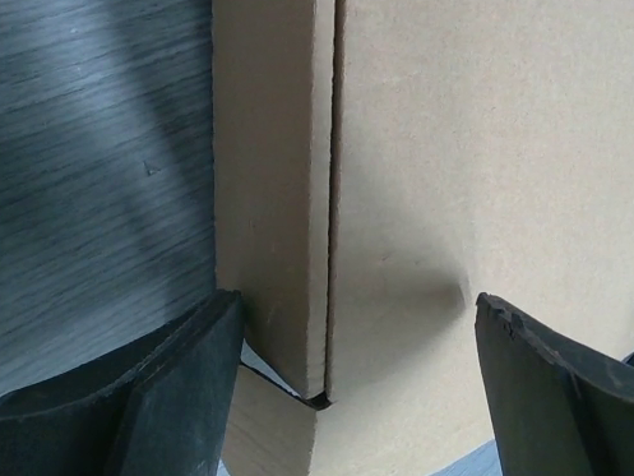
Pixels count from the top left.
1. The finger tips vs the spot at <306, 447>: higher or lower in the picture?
higher
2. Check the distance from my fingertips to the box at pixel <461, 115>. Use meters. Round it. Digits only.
0.06
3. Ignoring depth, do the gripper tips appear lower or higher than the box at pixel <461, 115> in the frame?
lower
